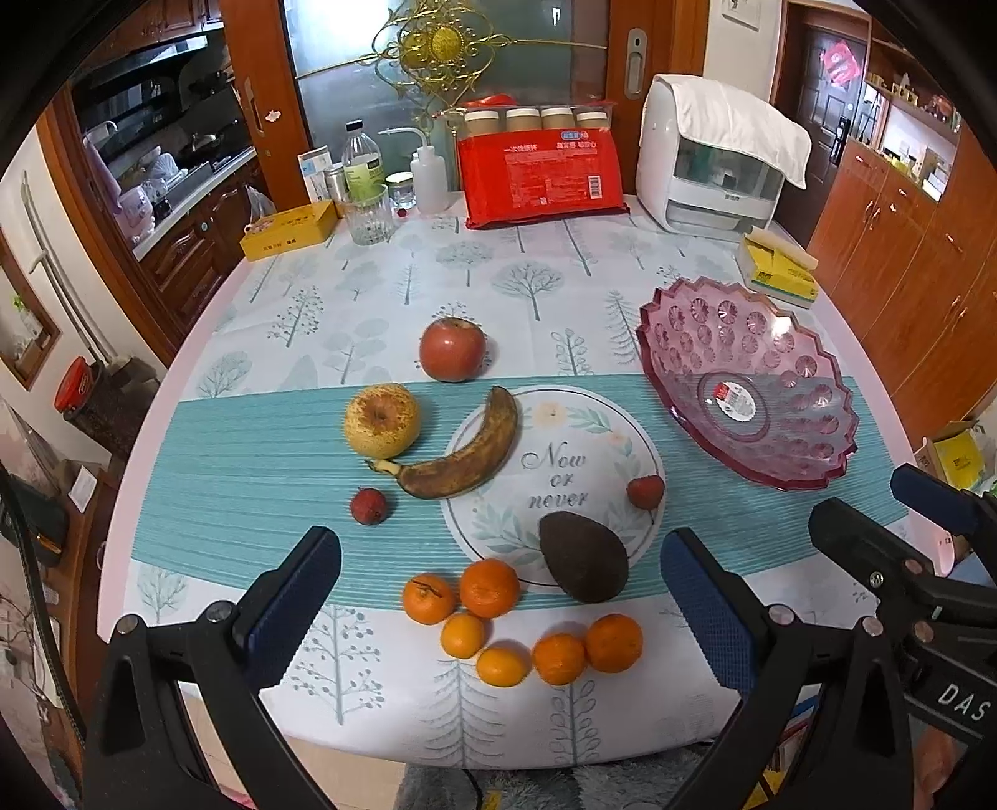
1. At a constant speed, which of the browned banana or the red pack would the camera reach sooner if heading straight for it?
The browned banana
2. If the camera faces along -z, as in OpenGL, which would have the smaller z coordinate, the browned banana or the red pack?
The red pack
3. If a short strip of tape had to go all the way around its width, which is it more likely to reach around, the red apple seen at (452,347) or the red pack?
The red apple
